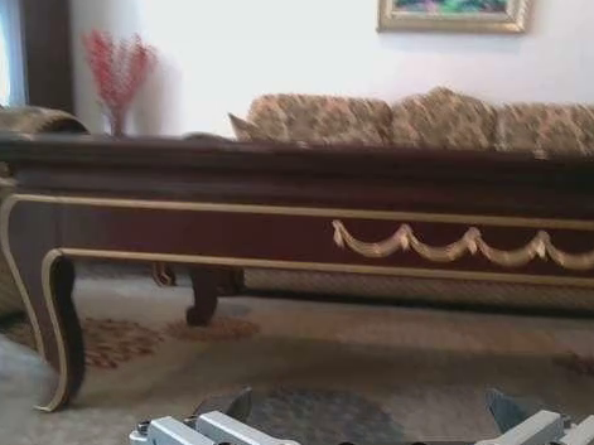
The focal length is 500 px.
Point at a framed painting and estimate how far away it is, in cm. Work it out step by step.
Position in the image: (433, 5)
Edge pixels: (380, 6), (530, 6)
Span in pixels = 530 - 380 = 150 px
Physical span ≈ 79.2 cm
Distance from the camera = focal length × physical span / span in pixels = 500 × 79.2 / 150 = 264.0 cm
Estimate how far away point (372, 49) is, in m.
2.72
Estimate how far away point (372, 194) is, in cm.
79.5
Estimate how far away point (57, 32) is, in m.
2.74
